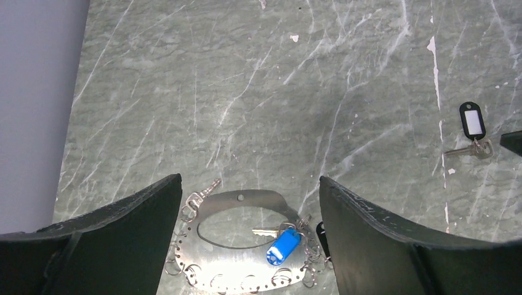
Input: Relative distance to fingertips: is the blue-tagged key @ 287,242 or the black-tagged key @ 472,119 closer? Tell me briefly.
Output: The blue-tagged key sits closer.
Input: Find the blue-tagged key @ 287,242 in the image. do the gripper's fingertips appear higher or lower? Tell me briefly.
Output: In the image, the gripper's fingertips appear higher than the blue-tagged key @ 287,242.
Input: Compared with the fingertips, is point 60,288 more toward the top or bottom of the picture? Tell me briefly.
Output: Point 60,288 is nearer the bottom of the picture than the fingertips.
